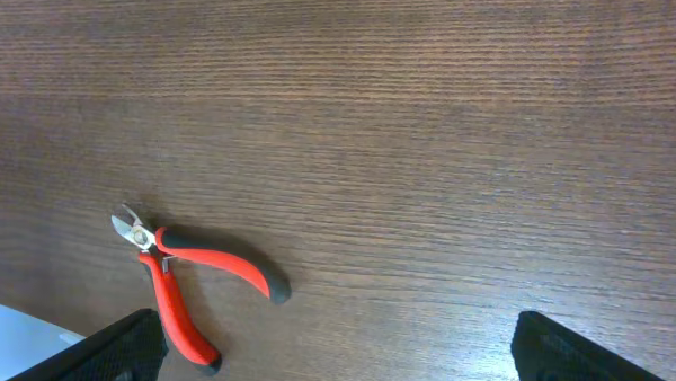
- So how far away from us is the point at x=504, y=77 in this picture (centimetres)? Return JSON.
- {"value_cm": 17.2}
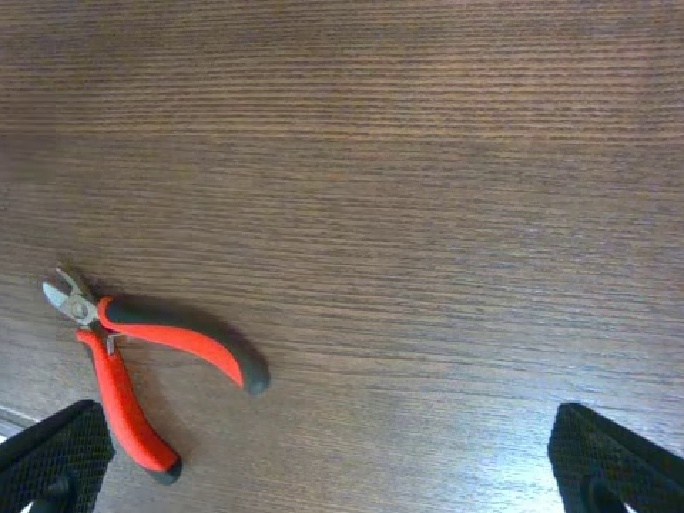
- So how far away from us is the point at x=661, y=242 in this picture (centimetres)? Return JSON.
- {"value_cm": 17.6}
